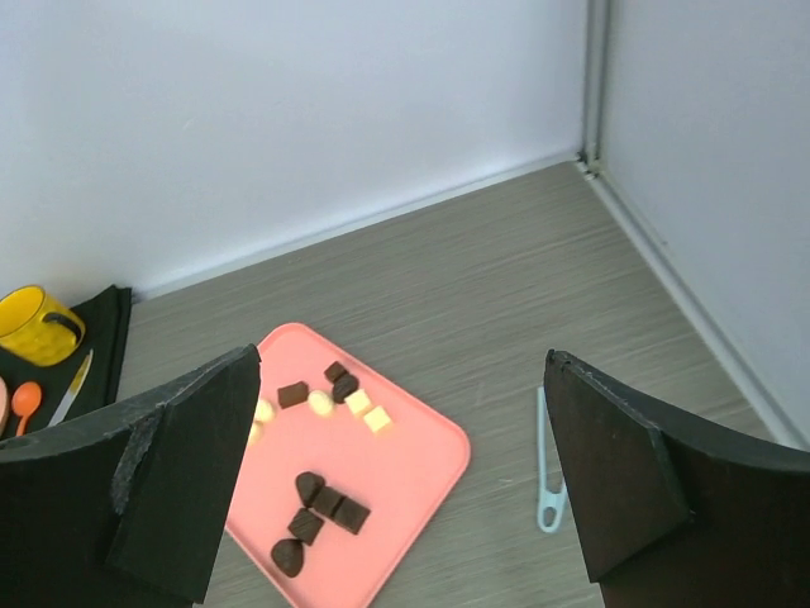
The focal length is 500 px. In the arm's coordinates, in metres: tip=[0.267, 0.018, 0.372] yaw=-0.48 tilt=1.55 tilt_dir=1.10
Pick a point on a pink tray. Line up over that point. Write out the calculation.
Pink tray: pixel (400, 471)
Spot straight below the gripper: (511, 580)
Error right in the picture ≈ -0.097 m
Error up in the picture ≈ 0.100 m
Picture right, in the arm's axes = (cos(yaw), sin(yaw)) = (cos(-0.48), sin(-0.48)) = (0.887, -0.462)
Picture up, in the arm's axes = (-sin(yaw), cos(yaw)) = (0.462, 0.887)
Move = error right × picture right + error up × picture up = -0.097 × (0.887, -0.462) + 0.100 × (0.462, 0.887) = (-0.040, 0.134) m
Goal = tip + move = (0.267, 0.018) + (-0.040, 0.134) = (0.227, 0.152) m
Length of the move = √((-0.040)² + 0.134²) = 0.140 m
Lined up already (within 0.02 m)? 0.140 ≥ 0.02, so no
